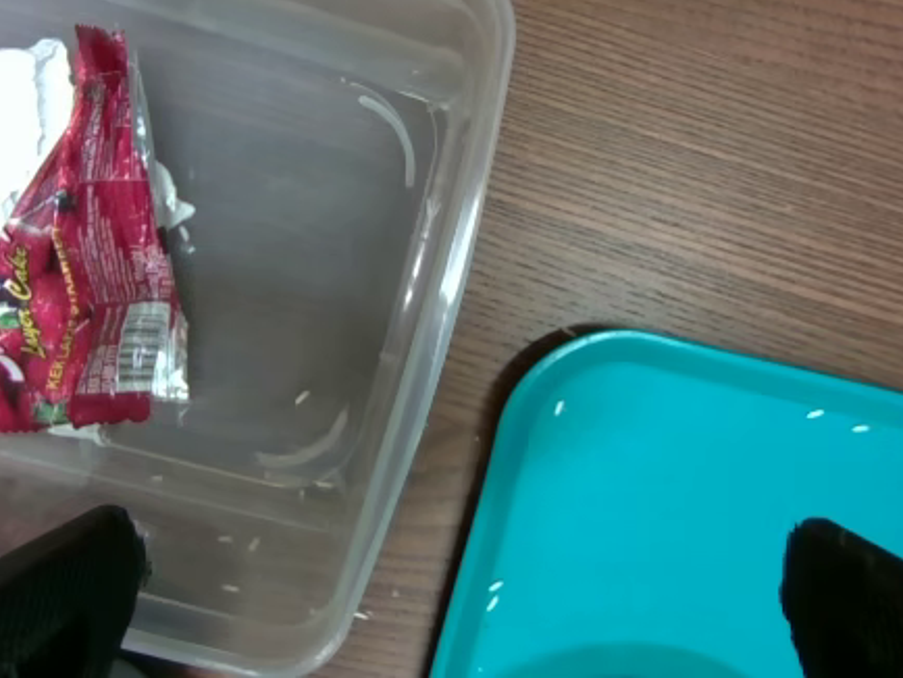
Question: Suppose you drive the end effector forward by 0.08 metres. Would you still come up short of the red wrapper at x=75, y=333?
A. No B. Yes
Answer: B

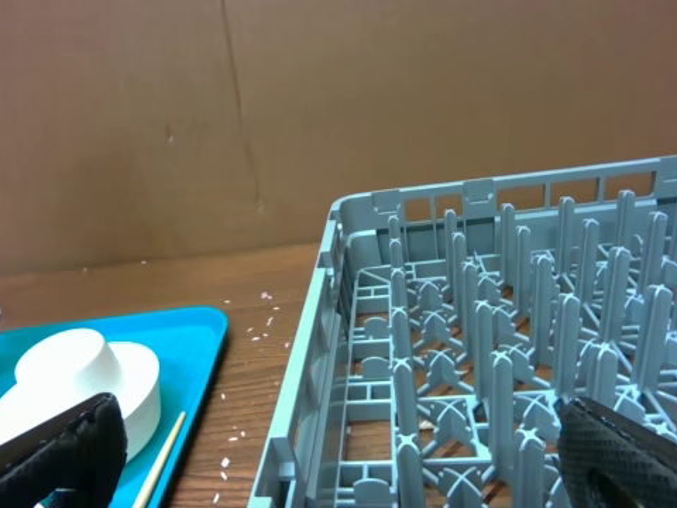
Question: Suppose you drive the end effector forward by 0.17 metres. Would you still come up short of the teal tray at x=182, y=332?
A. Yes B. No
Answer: A

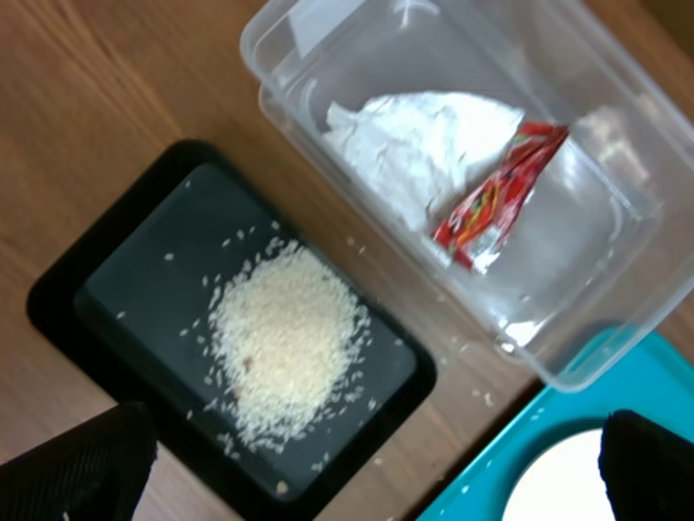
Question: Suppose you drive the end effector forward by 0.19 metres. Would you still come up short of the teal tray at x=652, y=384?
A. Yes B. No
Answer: A

